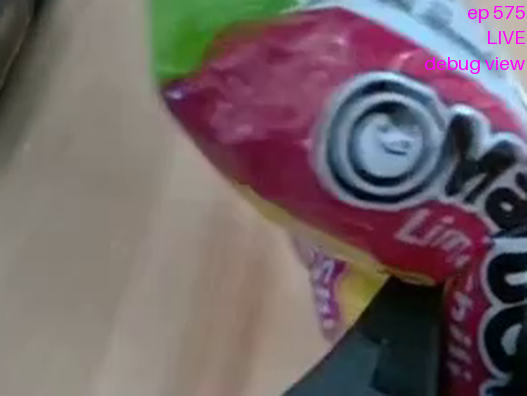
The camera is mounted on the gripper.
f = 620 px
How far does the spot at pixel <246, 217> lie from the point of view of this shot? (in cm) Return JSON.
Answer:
{"result_cm": 21.6}
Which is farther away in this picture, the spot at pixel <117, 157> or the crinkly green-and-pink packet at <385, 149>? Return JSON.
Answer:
{"result": "spot at pixel <117, 157>"}
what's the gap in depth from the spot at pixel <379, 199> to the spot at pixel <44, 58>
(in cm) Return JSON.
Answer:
{"result_cm": 13.2}
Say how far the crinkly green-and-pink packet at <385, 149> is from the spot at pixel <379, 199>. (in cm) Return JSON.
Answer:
{"result_cm": 0.6}
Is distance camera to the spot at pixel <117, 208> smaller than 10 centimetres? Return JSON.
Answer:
{"result": false}
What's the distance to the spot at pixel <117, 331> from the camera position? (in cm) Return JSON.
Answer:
{"result_cm": 19.5}
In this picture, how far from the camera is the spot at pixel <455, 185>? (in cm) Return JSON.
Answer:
{"result_cm": 7.1}
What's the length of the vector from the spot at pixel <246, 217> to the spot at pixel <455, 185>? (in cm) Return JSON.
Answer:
{"result_cm": 14.8}
